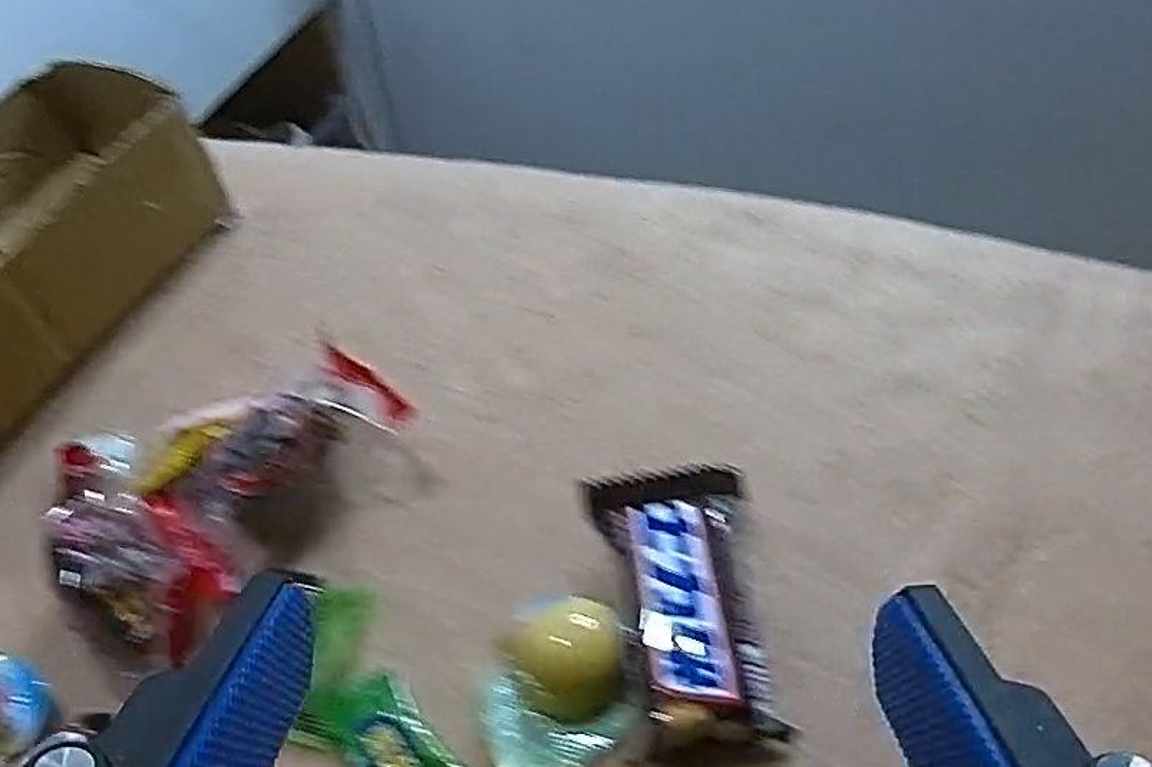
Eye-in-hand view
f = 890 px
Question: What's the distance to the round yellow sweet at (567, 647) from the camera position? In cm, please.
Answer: ~20.4 cm

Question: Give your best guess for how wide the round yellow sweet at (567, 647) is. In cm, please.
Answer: ~2.6 cm

